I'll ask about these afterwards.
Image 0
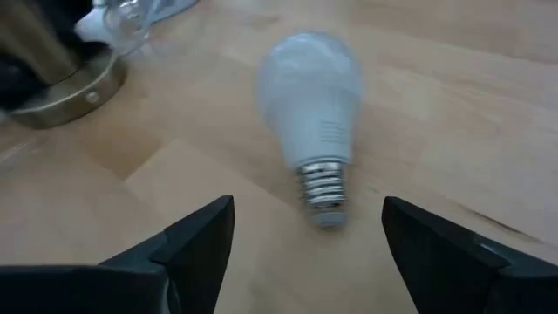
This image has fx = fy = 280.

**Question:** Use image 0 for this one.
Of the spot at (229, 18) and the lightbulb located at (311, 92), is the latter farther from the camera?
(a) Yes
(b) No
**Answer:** b

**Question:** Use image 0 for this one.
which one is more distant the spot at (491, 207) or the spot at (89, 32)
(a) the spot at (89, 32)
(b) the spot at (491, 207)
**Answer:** a

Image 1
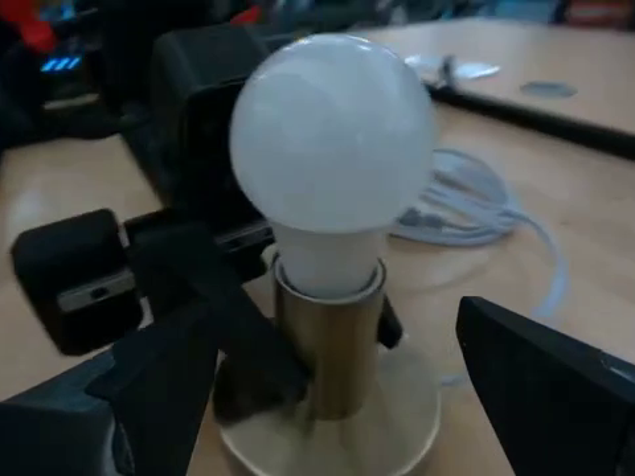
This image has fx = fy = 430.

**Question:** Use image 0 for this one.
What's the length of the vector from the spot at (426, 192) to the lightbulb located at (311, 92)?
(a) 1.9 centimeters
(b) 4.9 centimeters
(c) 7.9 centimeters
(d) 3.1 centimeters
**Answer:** c

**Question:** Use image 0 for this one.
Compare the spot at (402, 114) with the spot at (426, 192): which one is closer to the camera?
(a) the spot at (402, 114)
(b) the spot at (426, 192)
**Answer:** b

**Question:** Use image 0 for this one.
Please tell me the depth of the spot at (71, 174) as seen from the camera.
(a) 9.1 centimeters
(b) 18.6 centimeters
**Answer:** b

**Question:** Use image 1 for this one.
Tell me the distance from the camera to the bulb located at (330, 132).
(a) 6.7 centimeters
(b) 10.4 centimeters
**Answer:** b

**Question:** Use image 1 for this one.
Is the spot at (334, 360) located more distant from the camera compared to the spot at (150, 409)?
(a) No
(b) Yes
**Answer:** b

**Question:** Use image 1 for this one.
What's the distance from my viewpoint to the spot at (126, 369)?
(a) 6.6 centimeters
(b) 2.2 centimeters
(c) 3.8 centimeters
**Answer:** a

